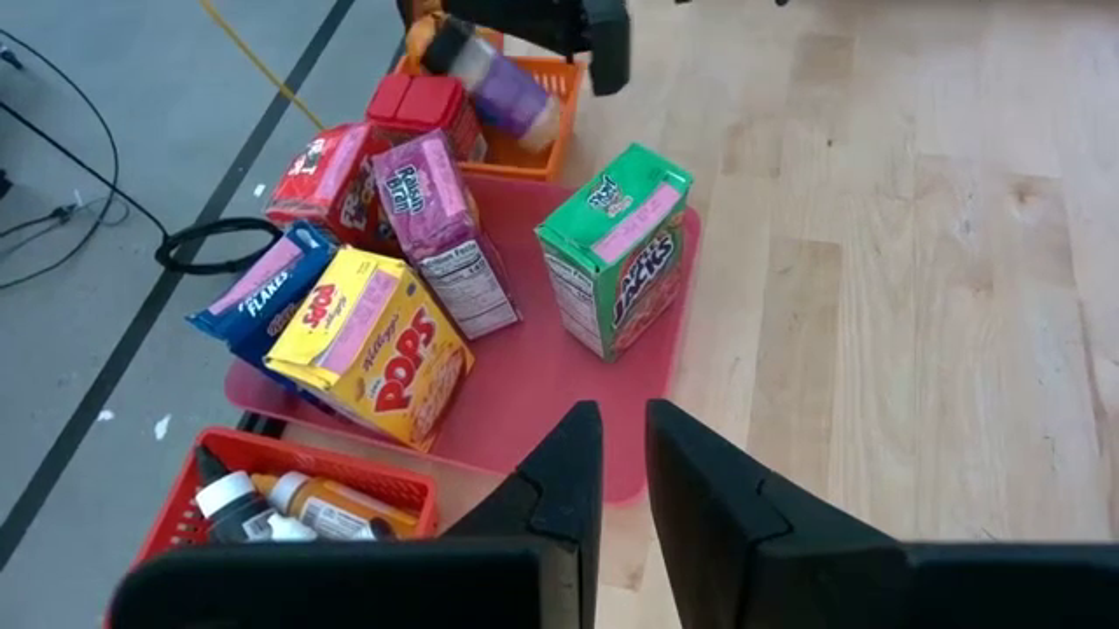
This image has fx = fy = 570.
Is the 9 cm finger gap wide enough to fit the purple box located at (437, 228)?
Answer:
yes
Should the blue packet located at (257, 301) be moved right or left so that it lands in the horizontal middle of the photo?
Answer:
right
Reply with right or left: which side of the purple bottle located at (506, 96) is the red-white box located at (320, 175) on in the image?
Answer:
left
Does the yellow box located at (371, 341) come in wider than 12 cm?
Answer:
no
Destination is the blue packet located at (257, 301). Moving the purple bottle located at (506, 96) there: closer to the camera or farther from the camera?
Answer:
closer
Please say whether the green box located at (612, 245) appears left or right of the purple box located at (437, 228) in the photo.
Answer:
right
